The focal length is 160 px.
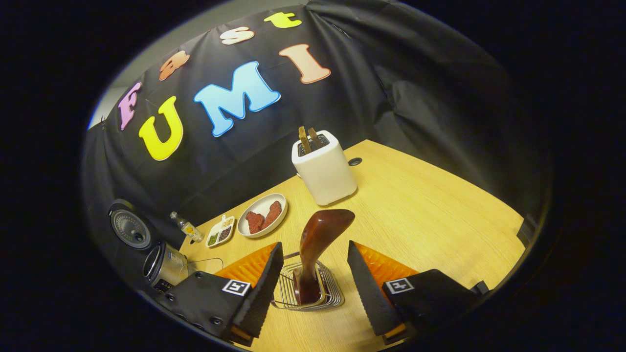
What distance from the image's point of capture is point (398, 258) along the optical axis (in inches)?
7.59

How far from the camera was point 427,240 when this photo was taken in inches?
7.47

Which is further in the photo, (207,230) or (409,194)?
(207,230)

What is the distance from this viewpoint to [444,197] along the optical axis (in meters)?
0.235

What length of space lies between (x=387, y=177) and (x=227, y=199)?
70.5cm

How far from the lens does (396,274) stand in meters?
0.077

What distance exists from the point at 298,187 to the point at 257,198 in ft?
0.685

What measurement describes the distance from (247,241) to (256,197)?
28.3cm

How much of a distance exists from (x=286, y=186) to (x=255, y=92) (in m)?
0.484

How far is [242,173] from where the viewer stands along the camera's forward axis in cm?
66.0

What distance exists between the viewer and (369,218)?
0.299m

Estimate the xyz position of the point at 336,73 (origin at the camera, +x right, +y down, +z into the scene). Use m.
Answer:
(0.103, -0.570, 0.570)

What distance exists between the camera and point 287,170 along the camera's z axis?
70.6 cm

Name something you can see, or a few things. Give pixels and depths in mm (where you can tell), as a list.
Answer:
- white toaster (324, 168): 333 mm
- wire chopstick holder (309, 294)
- dark brown wooden spoon (316, 244): 106 mm

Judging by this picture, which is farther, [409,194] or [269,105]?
[269,105]

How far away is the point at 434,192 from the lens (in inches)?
10.25

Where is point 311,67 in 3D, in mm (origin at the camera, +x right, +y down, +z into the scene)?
(-14, -581, 541)

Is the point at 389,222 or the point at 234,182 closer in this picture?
the point at 389,222
